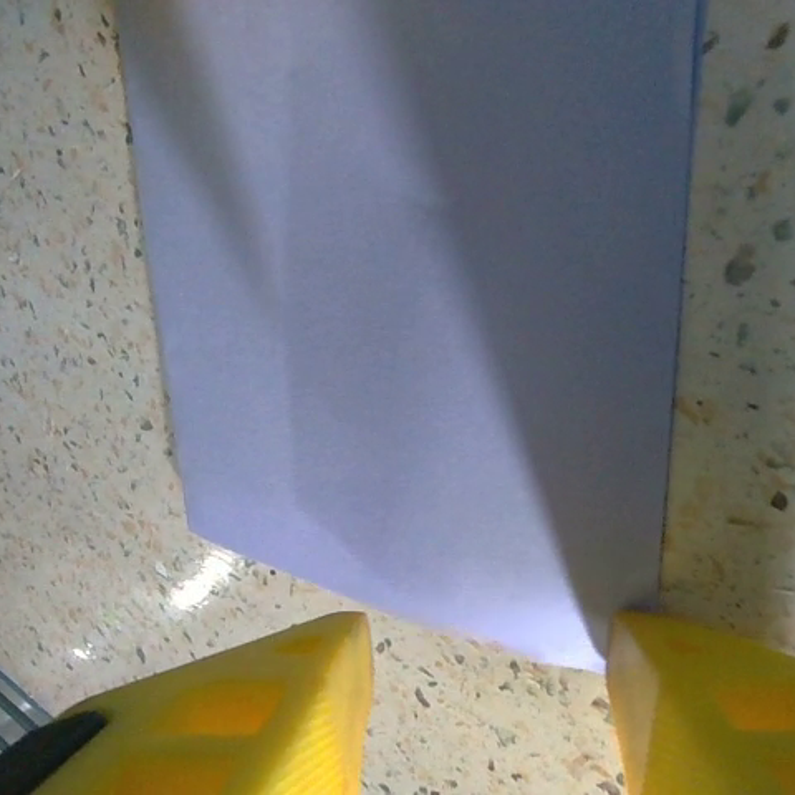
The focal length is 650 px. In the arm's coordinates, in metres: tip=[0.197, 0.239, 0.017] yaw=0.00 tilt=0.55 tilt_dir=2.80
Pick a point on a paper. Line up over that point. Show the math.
Paper: at (413, 202)
Going straight down, the gripper lands at: (519, 611)
Gap right in the image: about -0.016 m
Gap up in the image: about 0.061 m
Image right, in the arm's axes = (cos(yaw), sin(yaw)) = (cos(0.00), sin(0.00)) = (1.000, 0.000)
Image up, in the arm's axes = (-sin(yaw), cos(yaw)) = (0.000, 1.000)
Move = gap right * image right + gap up * image up = -0.016 * (1.000, 0.000) + 0.061 * (0.000, 1.000) = (-0.016, 0.061) m
New position = tip + move = (0.197, 0.239) + (-0.016, 0.061) = (0.181, 0.300) m
Distance to move = sqrt((-0.016)^2 + 0.061^2) = 0.063 m
Lined up to begin with (within 0.02 m)? 0.063 >= 0.02, so no
